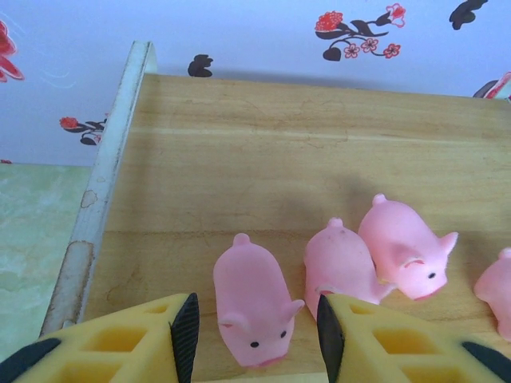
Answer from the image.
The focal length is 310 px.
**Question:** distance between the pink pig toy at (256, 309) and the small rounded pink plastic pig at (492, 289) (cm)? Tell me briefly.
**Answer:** Close to 11.5 centimetres.

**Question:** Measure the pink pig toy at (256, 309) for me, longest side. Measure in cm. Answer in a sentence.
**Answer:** My estimate is 4.5 centimetres.

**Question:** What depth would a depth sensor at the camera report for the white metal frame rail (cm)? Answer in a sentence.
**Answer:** Its depth is about 11.0 centimetres.

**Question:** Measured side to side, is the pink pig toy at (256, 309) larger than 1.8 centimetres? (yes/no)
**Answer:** Yes.

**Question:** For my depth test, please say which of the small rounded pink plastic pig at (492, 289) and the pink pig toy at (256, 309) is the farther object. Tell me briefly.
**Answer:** Looks like the small rounded pink plastic pig.

